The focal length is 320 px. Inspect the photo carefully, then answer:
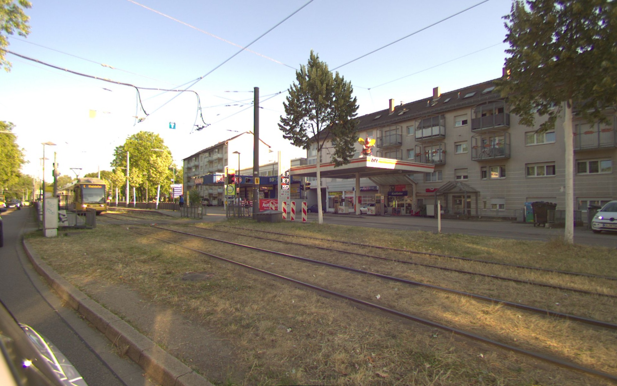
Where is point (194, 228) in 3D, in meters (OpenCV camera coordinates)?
(-5.65, 1.83, 16.55)

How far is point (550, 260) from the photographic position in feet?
24.0

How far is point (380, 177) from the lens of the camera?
134 ft

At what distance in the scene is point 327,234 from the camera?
42.3ft

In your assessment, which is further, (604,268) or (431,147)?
(431,147)

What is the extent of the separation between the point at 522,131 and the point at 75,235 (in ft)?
117

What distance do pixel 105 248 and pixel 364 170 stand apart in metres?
27.9

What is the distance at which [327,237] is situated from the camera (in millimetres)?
11936

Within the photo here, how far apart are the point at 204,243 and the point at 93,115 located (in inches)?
382

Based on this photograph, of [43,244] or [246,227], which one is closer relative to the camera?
[43,244]

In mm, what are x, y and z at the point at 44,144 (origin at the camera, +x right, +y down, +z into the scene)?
(-14302, -2543, 17699)

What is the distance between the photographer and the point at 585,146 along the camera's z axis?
27.1 metres

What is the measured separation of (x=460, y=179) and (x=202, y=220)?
2793 cm

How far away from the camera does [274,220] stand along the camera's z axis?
17.7 metres

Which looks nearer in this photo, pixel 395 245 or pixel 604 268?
pixel 604 268

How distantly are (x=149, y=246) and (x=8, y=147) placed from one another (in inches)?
2522

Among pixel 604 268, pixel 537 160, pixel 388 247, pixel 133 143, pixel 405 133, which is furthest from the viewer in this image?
pixel 133 143

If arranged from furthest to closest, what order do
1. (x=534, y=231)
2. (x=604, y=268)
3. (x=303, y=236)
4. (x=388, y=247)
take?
1. (x=534, y=231)
2. (x=303, y=236)
3. (x=388, y=247)
4. (x=604, y=268)

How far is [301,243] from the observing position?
35.2 ft

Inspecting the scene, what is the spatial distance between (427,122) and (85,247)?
36.9 metres

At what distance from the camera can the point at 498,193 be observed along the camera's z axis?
32193mm

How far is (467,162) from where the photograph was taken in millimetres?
34670

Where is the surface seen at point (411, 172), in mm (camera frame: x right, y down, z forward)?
(12133, -2117, 36039)
